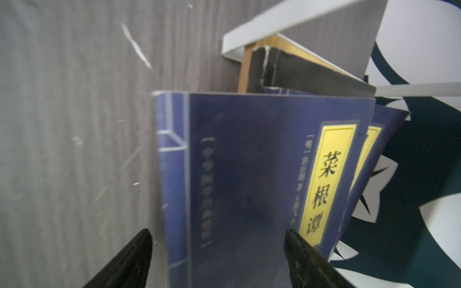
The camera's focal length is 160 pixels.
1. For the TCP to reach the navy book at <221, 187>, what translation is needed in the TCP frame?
0.1 cm to the right, 4.1 cm up and 0.7 cm back, gripper frame.
